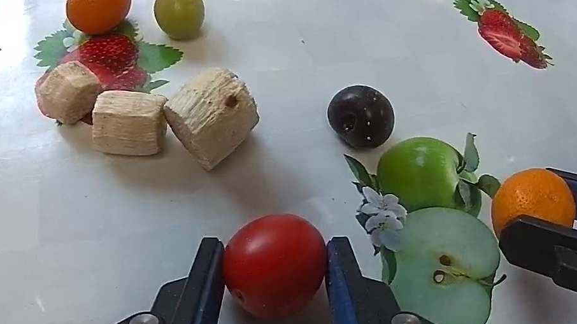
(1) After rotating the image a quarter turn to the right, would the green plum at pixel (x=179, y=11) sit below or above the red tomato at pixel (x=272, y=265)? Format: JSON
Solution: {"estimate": "above"}
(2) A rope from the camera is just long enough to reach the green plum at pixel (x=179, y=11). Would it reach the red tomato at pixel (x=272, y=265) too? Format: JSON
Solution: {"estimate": "yes"}
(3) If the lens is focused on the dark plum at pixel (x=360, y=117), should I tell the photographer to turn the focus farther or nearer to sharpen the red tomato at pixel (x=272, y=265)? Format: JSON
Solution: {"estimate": "nearer"}
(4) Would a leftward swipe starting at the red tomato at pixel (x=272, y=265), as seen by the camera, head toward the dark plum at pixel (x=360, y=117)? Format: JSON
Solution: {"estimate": "no"}
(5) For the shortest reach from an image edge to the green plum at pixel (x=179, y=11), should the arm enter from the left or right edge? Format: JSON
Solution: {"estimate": "left"}
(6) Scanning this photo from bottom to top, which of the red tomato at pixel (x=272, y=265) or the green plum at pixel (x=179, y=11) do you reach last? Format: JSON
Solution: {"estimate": "the green plum"}
